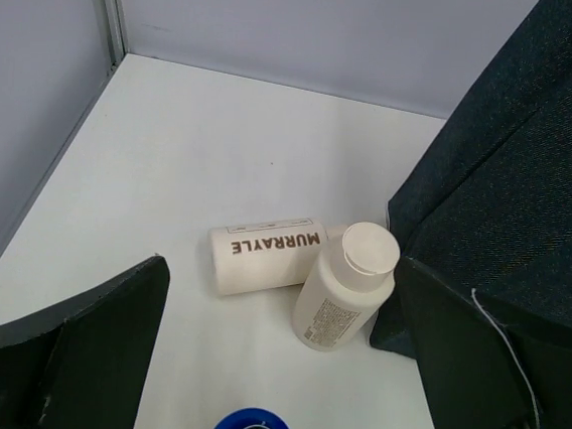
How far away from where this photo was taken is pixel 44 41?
1.548ft

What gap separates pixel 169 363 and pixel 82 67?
447 mm

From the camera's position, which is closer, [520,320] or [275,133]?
[520,320]

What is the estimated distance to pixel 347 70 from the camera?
651mm

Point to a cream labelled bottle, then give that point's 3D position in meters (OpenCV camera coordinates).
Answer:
(268, 258), at (-0.017, 0.043, 0.382)

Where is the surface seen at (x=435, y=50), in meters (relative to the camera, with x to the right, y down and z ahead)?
(0.235, -0.257, 0.613)

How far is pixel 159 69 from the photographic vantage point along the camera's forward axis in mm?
630

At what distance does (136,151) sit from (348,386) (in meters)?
0.387

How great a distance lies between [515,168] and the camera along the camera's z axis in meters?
0.269

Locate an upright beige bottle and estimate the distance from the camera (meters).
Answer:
(343, 294), 0.312 meters

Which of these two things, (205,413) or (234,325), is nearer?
(205,413)

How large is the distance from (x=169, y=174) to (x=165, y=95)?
0.529ft

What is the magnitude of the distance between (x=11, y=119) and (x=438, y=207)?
46.6 cm

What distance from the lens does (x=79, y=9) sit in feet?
1.753

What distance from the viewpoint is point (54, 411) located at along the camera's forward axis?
78 mm

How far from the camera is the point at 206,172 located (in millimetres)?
518

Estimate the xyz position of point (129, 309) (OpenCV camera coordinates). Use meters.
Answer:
(-0.045, 0.028, 0.113)

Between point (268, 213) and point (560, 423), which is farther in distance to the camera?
point (268, 213)

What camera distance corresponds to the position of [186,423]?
0.342 m
